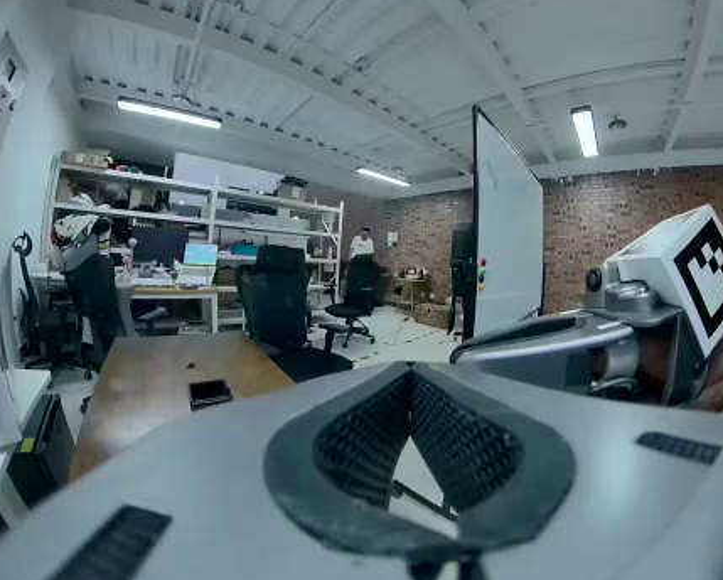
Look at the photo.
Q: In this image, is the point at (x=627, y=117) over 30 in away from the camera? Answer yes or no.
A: yes
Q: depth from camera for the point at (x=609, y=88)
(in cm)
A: 122.4 cm or so.
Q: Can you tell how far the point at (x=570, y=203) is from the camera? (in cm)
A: It's about 278.8 cm away.
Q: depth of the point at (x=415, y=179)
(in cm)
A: The depth is 492.0 cm.
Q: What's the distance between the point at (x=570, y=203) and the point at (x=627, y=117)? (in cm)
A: About 147.4 cm.
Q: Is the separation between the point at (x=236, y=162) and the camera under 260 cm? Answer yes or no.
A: no
